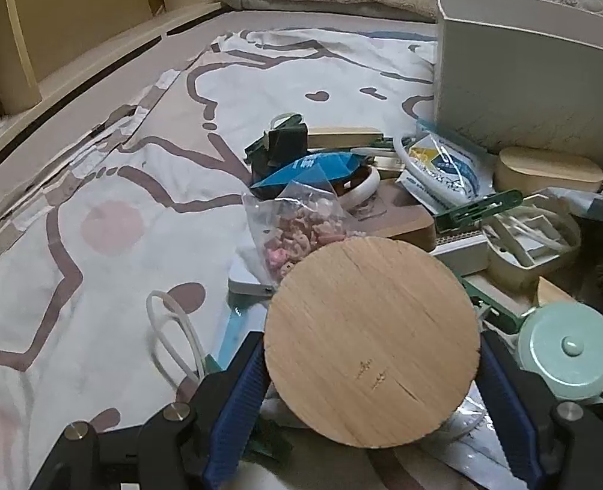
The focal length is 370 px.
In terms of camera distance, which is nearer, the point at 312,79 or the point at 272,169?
the point at 272,169

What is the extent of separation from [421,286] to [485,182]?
161 mm

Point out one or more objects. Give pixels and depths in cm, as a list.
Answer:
- round wooden disc [371, 343]: 10.1 cm
- open beige box [572, 97]: 18.8 cm
- mint round lid [569, 352]: 11.5 cm

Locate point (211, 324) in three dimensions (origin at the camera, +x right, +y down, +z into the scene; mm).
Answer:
(-43, 37, 168)

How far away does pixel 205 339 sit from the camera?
16.2 centimetres

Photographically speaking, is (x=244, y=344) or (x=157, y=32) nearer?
(x=244, y=344)

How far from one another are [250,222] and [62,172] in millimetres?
217

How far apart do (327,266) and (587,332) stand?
0.377 feet

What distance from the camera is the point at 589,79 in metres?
0.173

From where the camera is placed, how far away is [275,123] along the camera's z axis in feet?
1.039

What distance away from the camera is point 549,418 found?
61mm

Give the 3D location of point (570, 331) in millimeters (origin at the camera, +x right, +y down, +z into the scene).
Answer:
(111, 37, 121)

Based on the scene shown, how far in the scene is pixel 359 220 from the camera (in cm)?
18.5

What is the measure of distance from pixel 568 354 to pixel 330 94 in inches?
13.42

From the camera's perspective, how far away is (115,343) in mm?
159

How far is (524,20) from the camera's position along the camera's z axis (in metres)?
0.341

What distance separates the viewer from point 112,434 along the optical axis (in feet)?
0.243

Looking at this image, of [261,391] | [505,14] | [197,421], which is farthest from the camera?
[505,14]
